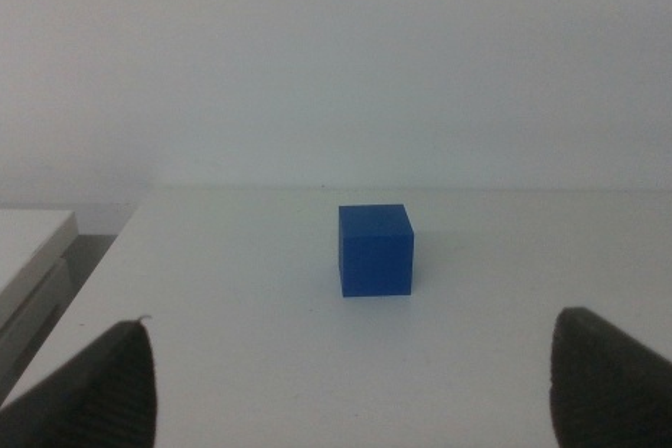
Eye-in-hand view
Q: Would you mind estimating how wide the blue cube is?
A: Maybe 5.1 centimeters.
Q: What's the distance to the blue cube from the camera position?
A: Roughly 44.9 centimeters from the viewpoint.
